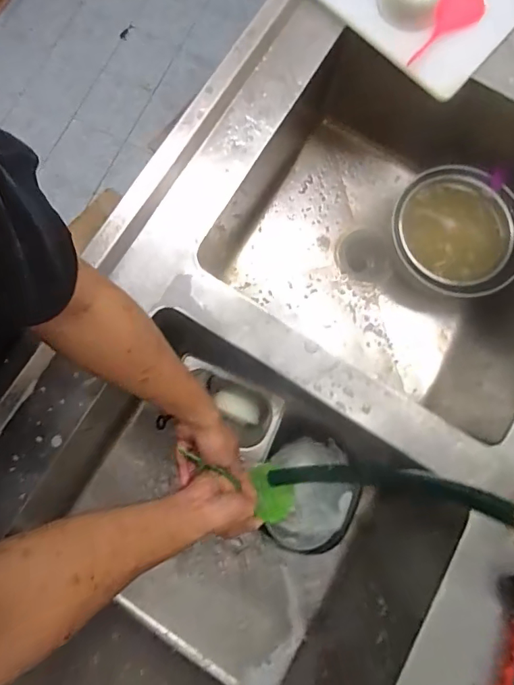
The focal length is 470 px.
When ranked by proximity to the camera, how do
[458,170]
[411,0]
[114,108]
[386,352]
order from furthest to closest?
[114,108] > [386,352] > [458,170] > [411,0]

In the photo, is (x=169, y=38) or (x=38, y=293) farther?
(x=169, y=38)

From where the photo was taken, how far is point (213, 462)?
2.140 feet

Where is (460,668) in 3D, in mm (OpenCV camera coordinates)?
(230, 351, 629)

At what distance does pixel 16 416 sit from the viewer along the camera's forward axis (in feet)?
2.00

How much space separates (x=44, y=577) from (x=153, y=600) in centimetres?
48.7

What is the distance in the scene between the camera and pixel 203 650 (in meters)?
0.90

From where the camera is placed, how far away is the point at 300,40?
62.5cm

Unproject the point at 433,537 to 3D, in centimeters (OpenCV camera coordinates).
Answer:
(23.2, 24.0, 69.3)

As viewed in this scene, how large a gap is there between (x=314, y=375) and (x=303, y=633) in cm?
53.0

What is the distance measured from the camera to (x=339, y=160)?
3.071ft

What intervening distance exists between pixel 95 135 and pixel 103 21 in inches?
18.80

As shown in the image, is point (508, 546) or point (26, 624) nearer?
point (26, 624)

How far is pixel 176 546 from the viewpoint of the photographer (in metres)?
0.58

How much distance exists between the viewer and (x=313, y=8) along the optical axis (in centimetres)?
62.4

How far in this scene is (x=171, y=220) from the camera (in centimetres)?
62.5

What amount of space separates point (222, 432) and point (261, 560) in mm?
399

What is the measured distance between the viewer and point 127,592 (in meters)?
0.88

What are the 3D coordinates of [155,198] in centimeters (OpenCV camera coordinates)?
(-14.2, -20.6, 62.3)

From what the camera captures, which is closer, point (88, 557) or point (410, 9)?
point (88, 557)

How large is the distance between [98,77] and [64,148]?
291 millimetres

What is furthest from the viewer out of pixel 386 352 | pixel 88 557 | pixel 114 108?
pixel 114 108

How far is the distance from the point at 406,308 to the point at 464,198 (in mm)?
239
